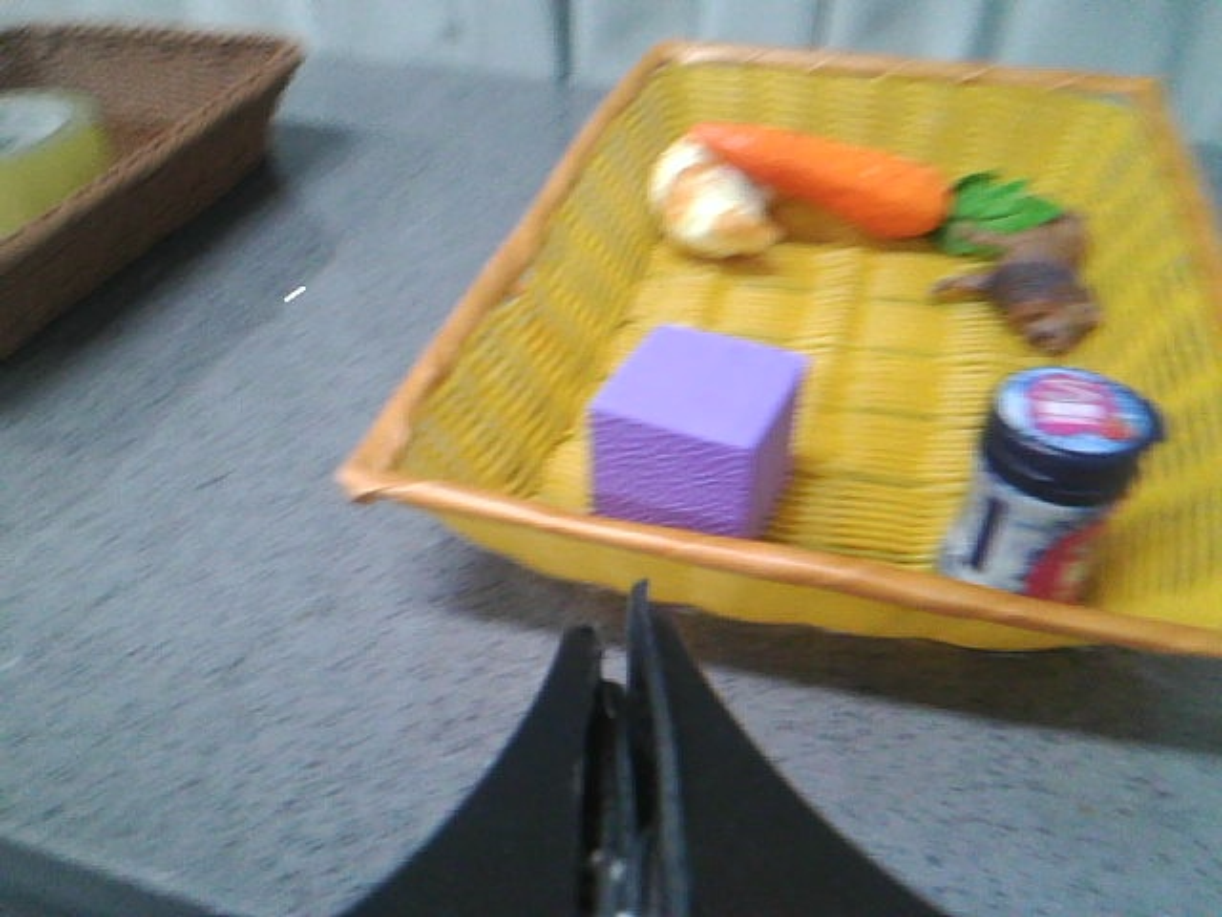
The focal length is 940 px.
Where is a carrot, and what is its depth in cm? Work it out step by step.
Location: (875, 190)
Edges: (692, 134), (945, 214)
Size in pixels = √((945 − 692)² + (214 − 134)²) = 265 px
Actual size ≈ 13.8 cm
Depth = focal length × actual size ÷ size in pixels = 940 × 13.8 ÷ 265 = 49.0 cm
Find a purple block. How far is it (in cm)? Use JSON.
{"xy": [694, 419], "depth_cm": 31.2}
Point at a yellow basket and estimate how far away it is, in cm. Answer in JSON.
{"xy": [478, 440], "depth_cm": 35.6}
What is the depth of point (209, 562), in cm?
36.4
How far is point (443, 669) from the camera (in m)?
0.32
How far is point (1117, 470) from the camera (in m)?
0.27
